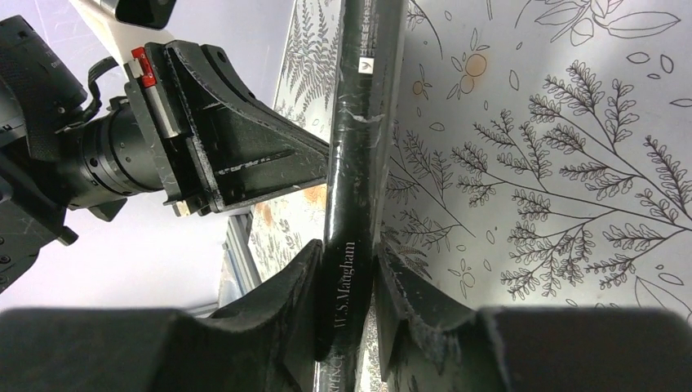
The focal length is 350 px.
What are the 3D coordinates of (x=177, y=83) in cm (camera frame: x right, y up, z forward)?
(-9.6, 6.5, 19.7)

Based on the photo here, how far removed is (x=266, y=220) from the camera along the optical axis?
0.468 meters

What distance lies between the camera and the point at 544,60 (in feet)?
0.492

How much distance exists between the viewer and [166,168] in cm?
20.0

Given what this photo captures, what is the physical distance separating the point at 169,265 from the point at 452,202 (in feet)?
2.006

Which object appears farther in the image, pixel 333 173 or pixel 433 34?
pixel 433 34

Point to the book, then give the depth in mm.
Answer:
(360, 123), 101 mm

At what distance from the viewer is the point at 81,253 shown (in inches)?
21.29

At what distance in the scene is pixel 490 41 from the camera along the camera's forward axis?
171mm

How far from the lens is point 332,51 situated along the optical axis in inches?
11.58

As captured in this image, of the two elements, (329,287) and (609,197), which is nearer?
(329,287)

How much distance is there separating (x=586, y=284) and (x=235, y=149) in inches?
7.58

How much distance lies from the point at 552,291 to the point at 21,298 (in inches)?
28.36

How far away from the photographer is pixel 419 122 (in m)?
0.216

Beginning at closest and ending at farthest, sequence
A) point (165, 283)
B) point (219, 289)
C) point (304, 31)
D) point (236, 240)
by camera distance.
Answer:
point (304, 31) → point (236, 240) → point (165, 283) → point (219, 289)

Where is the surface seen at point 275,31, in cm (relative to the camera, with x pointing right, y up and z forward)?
(-9.0, 20.5, 42.7)

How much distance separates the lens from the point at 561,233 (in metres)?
0.150

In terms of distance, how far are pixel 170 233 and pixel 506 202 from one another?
1.900ft
